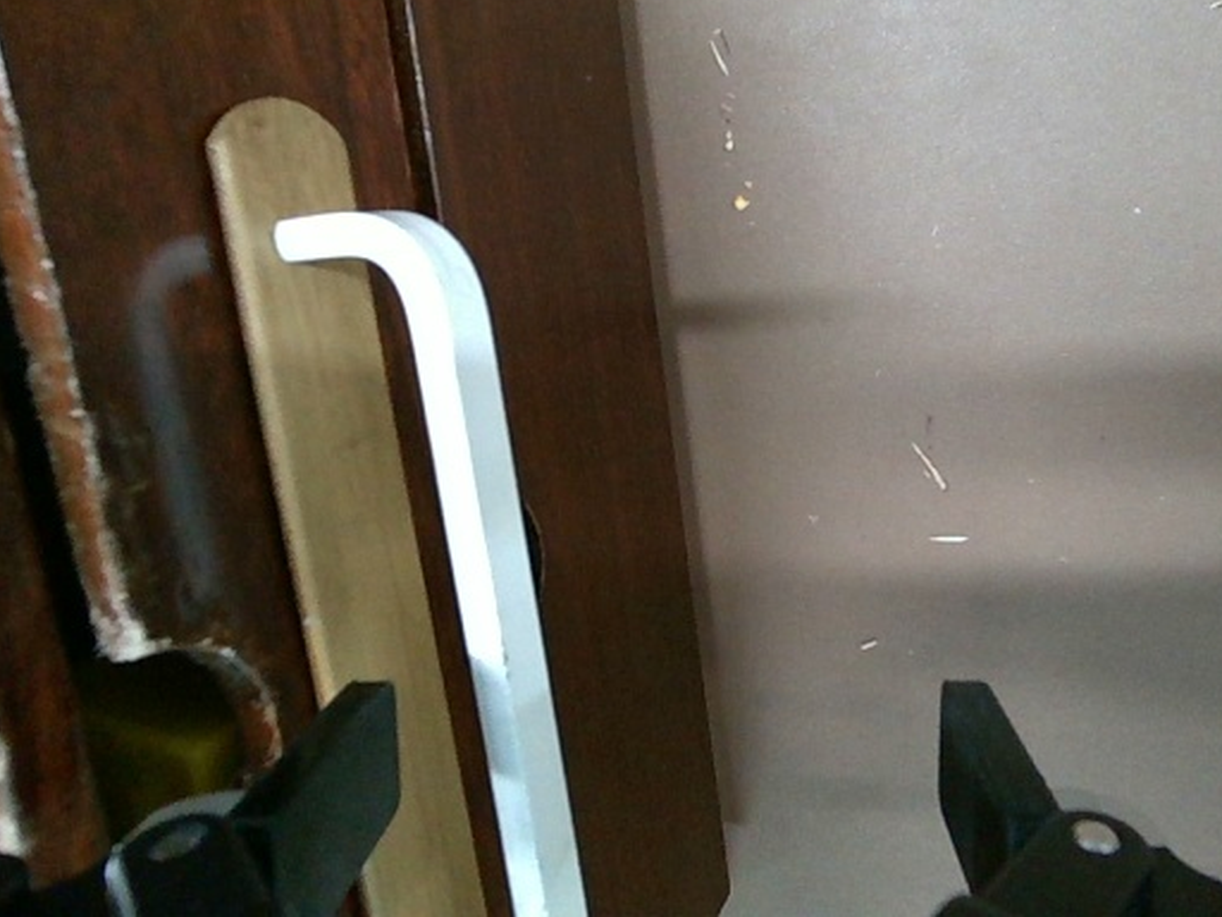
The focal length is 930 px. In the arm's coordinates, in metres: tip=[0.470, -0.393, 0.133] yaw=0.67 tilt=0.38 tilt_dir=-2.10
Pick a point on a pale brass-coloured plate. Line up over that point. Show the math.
Pale brass-coloured plate: at (316, 488)
Where the gripper would land: (851, 457)
Gap right in the picture ≈ -0.057 m
Gap up in the picture ≈ 0.040 m, after correcting for the viewing angle (in raw pixels, the point is below the landing spot)
Picture right, in the arm's axes = (cos(yaw), sin(yaw)) = (cos(0.67), sin(0.67)) = (0.784, 0.621)
Picture up, in the arm's axes = (-sin(yaw), cos(yaw)) = (-0.621, 0.784)
Move = gap right · picture right + gap up · picture up = -0.057 · (0.784, 0.621) + 0.040 · (-0.621, 0.784) = (-0.070, -0.004) m
Goal = tip + move = (0.470, -0.393) + (-0.070, -0.004) = (0.400, -0.397) m
Length of the move = √((-0.070)² + (-0.004)²) = 0.070 m
Lined up before moving (within 0.02 m)? 0.070 ≥ 0.02, so no
